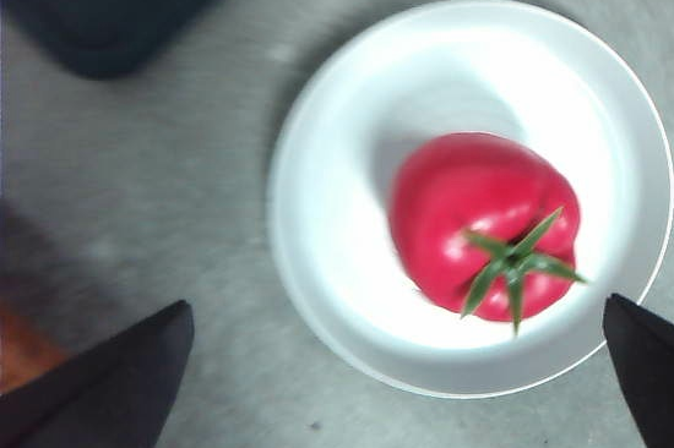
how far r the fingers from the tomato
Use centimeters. 9.1 cm.
